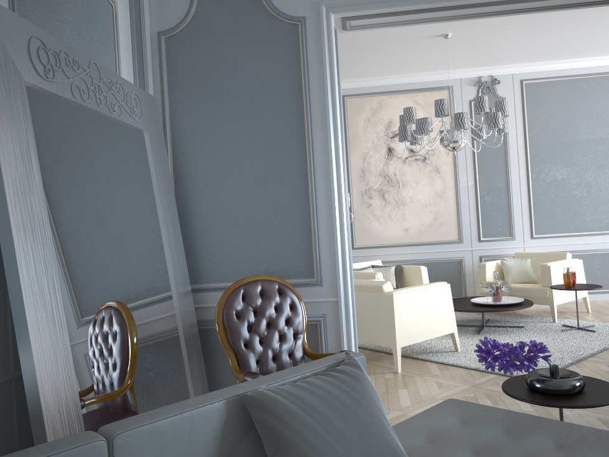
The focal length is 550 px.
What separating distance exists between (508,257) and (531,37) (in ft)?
7.94

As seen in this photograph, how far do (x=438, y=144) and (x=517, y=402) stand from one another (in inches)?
152

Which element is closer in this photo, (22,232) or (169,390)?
(22,232)

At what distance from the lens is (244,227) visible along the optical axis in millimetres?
2976

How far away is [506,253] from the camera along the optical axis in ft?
20.9

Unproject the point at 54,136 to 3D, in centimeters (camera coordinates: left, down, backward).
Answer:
(85, -31, -185)

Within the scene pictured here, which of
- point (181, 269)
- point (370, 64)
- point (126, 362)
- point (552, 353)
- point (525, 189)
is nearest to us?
point (126, 362)

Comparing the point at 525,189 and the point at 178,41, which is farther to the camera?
the point at 525,189

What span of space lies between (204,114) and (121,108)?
0.64 metres

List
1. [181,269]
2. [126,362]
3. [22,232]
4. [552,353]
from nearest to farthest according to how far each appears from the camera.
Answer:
[22,232] < [126,362] < [181,269] < [552,353]

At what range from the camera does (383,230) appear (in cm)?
650

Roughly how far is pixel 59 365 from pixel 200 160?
1576mm

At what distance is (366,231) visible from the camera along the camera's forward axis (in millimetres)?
6525

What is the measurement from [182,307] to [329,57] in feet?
4.98

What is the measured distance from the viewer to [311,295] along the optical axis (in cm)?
294

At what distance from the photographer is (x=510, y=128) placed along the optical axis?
20.8ft

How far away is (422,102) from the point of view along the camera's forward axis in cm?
644

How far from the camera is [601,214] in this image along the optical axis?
246 inches

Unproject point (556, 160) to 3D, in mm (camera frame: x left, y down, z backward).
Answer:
(-2882, -775, -6289)

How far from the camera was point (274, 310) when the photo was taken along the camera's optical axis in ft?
8.91

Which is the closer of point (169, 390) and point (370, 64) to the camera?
point (169, 390)

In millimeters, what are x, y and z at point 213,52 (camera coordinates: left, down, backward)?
(497, -961, -2982)

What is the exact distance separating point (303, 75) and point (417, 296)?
192 cm
